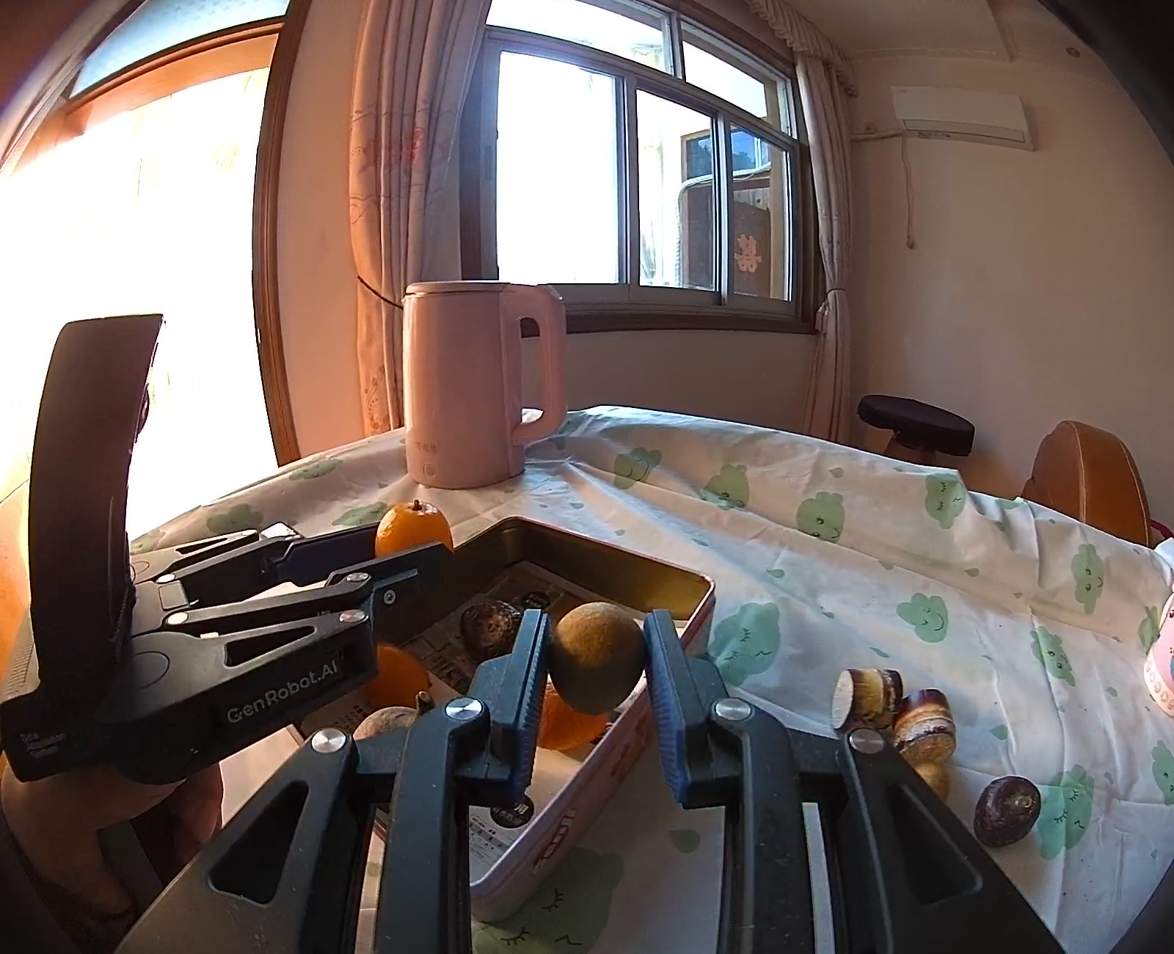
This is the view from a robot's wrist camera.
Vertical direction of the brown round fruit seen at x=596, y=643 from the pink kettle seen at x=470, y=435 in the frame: down
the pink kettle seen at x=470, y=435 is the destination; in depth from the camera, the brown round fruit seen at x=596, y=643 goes farther
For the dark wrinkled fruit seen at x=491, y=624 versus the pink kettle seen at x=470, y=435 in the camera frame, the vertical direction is down.
